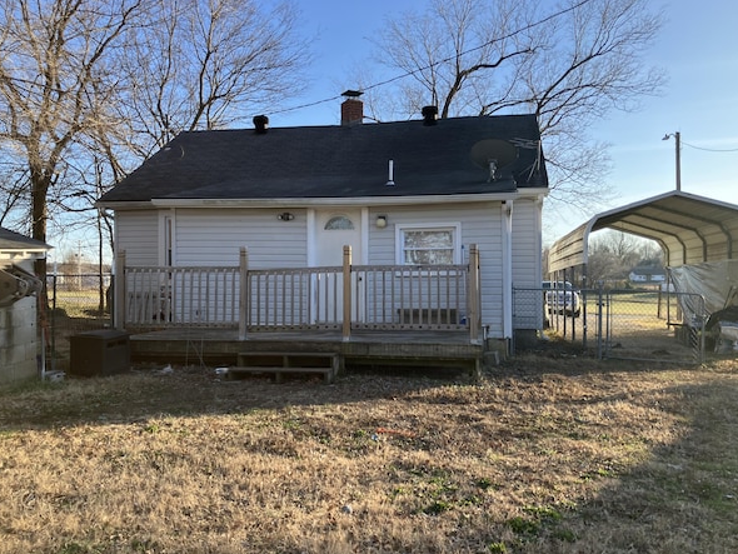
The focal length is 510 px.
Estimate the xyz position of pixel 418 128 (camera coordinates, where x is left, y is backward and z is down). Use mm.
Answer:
(-1115, -11679, -3366)

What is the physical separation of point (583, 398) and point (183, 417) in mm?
4480

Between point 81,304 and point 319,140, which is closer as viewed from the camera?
point 319,140

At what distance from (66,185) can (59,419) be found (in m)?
12.7

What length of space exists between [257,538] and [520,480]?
6.08ft

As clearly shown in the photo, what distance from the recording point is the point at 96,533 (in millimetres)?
2792

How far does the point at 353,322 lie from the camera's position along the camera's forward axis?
24.0 feet

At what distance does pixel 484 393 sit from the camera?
245 inches

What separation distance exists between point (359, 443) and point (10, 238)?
17.4ft

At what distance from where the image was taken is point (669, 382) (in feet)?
22.8

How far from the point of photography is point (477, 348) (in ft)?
21.8

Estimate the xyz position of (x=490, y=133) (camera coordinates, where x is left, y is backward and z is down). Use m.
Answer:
(-2.66, -11.28, -3.14)

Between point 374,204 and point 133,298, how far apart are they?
4.24 meters

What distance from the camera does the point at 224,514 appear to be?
9.95 ft

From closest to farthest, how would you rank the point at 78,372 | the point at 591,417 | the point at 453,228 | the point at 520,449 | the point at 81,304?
the point at 520,449
the point at 591,417
the point at 78,372
the point at 453,228
the point at 81,304

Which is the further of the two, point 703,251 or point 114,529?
point 703,251

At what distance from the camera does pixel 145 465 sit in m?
3.79

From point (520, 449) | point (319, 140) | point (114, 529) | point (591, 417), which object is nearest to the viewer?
point (114, 529)

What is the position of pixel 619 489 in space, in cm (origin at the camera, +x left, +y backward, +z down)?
(-167, -344, 142)

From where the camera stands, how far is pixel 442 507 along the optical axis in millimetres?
3159

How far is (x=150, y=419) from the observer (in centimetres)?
502

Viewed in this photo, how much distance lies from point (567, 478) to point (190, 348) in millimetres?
5534

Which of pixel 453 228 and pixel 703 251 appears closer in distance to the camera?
pixel 453 228
